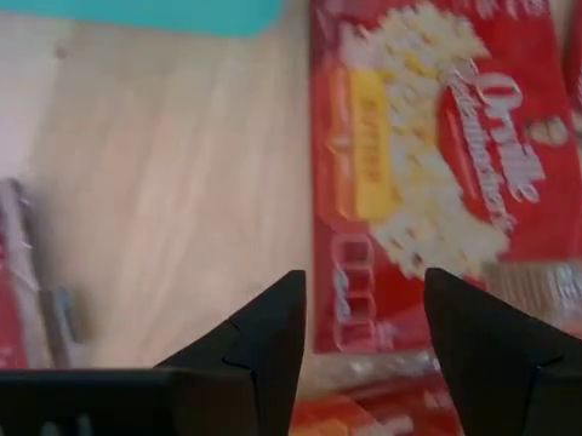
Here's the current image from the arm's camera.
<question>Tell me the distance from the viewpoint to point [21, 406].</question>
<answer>3.8 cm.</answer>
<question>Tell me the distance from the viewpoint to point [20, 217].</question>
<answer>15.8 cm.</answer>
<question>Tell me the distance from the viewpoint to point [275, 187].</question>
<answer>16.3 cm.</answer>
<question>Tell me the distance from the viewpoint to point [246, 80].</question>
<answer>17.5 cm.</answer>
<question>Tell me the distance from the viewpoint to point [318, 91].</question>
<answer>16.0 cm.</answer>
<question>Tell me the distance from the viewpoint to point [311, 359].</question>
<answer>14.3 cm.</answer>
